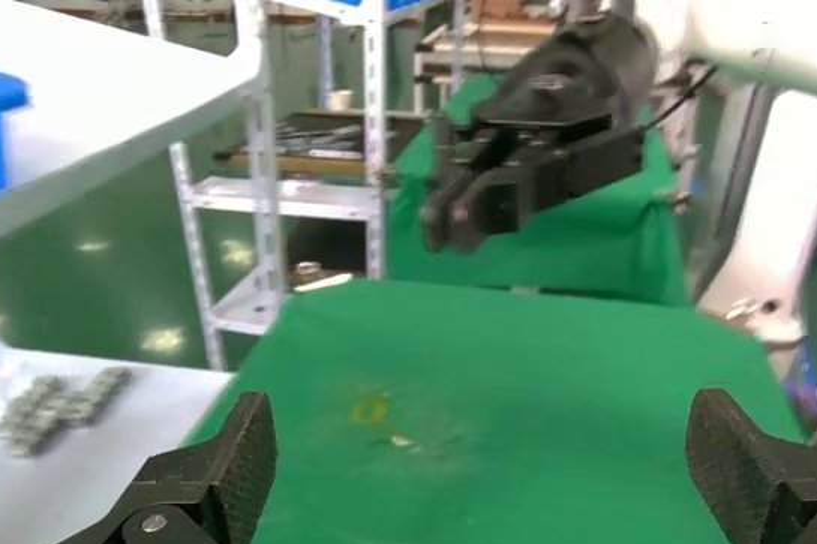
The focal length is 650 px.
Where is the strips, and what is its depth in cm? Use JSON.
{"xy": [59, 409], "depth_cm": 74.3}
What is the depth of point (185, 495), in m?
0.12
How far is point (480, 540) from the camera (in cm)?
53.5
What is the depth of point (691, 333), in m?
0.83
